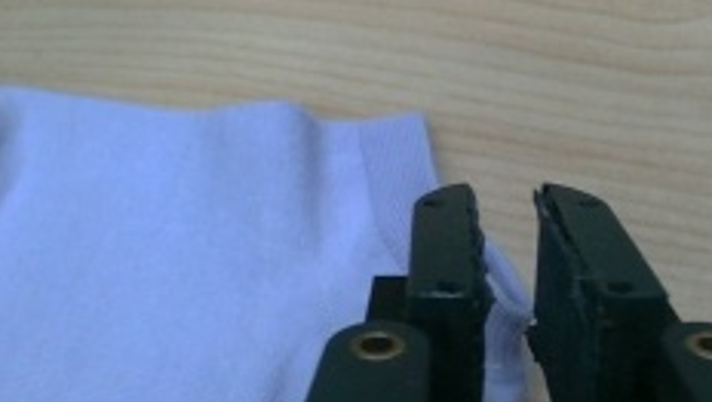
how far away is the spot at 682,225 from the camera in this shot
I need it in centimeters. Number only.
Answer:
14.2
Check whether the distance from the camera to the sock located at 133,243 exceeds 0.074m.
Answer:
yes
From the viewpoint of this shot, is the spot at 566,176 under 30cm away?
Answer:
yes
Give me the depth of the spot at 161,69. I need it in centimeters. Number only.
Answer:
19.1
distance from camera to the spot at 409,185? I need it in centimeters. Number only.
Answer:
15.5
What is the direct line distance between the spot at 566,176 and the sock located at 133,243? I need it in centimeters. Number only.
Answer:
10.3
